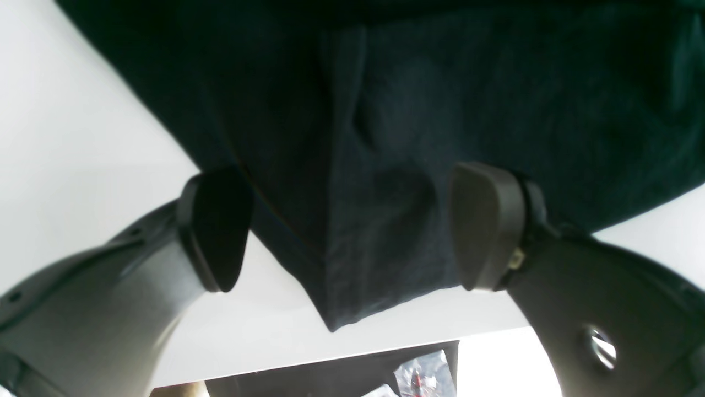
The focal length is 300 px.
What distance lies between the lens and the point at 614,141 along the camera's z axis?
0.416 feet

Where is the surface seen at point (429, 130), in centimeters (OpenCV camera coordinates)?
(2.9, -2.9, 12.3)

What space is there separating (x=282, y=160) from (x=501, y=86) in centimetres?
9.4

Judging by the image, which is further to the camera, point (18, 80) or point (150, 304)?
point (18, 80)

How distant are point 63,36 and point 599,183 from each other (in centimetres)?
24.6

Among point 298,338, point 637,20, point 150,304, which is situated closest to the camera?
point 150,304

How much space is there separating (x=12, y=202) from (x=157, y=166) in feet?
0.27

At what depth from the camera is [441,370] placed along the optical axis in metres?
0.54

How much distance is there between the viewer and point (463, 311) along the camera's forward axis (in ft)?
0.55

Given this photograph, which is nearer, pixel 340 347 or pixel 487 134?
pixel 487 134

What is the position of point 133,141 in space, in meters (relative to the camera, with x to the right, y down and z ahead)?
(-0.107, -0.029, 0.142)

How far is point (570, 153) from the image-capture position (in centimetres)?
12.9

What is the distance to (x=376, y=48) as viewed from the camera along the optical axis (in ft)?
0.37

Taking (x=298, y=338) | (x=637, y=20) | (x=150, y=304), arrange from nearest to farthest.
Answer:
(x=150, y=304) → (x=637, y=20) → (x=298, y=338)

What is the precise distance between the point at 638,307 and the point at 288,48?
12.4 cm

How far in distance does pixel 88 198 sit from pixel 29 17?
0.08 metres

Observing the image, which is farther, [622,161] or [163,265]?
[622,161]

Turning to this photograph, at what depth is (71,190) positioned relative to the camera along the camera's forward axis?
148 millimetres

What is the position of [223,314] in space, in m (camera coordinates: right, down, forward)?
(-0.077, 0.064, 0.169)

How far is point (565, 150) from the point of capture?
5.05 inches

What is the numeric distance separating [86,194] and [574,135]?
232 millimetres

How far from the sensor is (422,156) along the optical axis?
0.409ft

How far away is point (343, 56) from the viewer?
0.11 meters
